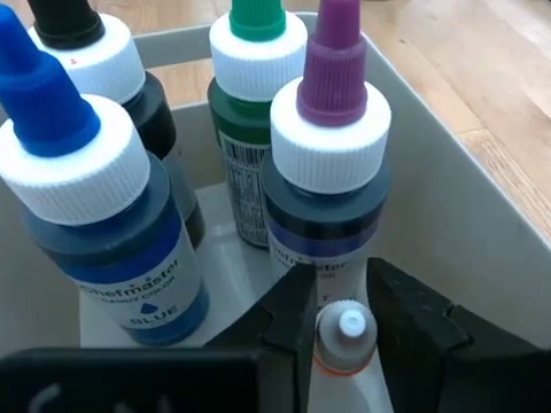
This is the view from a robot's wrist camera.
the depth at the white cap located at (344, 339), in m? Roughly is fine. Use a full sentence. The white cap located at (344, 339) appears at a camera distance of 0.09 metres.
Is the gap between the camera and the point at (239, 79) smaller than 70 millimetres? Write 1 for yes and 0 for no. 0
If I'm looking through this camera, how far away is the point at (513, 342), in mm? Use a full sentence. From the lens, the point at (513, 342) is about 57 millimetres away.
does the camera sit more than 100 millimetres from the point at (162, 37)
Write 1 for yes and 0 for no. 1
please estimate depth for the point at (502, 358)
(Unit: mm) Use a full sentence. In camera coordinates, the point at (502, 358) has a depth of 43 millimetres.
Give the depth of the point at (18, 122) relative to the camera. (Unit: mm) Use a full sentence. In this image, the depth of the point at (18, 122) is roughly 72 millimetres.
